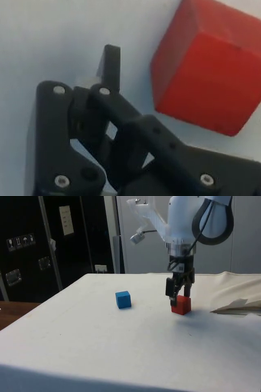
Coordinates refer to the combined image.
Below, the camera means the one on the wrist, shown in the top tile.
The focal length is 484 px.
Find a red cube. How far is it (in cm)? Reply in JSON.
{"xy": [217, 64], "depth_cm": 23.0}
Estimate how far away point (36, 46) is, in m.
0.279
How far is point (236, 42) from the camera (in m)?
0.226
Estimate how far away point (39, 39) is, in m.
0.276
